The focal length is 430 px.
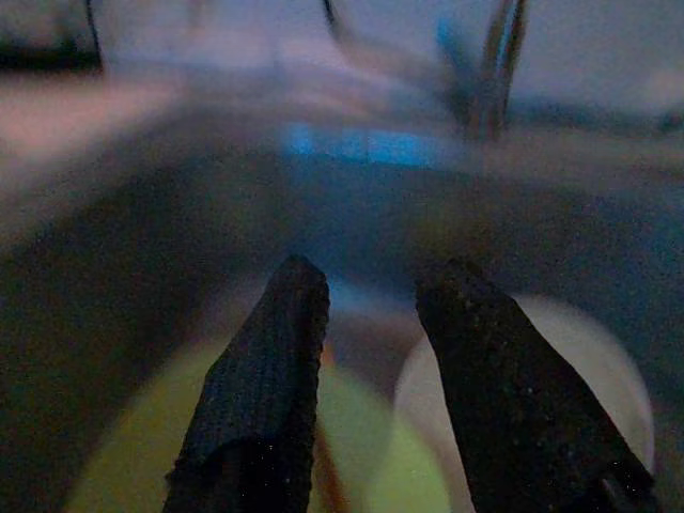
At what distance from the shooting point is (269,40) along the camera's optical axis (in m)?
0.40

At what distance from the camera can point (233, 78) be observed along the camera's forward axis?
16.19 inches

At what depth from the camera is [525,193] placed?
0.33 meters

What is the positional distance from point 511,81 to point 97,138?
1.106 feet

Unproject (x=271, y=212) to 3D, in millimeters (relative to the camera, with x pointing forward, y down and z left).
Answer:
(373, -35, 60)

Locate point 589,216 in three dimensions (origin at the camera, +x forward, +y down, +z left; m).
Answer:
(0.323, -0.027, -0.190)

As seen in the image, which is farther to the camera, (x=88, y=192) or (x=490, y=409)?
(x=88, y=192)

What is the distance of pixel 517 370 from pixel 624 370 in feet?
0.81

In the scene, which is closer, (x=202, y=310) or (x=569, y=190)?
(x=569, y=190)

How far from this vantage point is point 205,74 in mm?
417

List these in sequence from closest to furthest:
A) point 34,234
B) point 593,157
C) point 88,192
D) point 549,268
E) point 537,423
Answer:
point 537,423
point 34,234
point 88,192
point 593,157
point 549,268

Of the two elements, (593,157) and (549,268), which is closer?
(593,157)

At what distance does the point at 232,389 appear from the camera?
6.2cm

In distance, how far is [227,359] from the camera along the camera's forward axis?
6.7 centimetres

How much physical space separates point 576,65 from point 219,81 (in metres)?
0.32

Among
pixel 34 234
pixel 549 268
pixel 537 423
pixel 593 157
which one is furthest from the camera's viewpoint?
pixel 549 268

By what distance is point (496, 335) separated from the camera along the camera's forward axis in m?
0.07

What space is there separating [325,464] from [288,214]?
0.20 m

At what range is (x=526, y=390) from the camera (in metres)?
0.06

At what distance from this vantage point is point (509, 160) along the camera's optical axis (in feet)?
1.06

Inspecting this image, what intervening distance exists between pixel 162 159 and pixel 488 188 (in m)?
0.25

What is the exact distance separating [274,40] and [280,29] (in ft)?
0.04

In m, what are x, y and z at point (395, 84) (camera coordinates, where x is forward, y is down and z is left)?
(0.385, -0.151, -0.050)
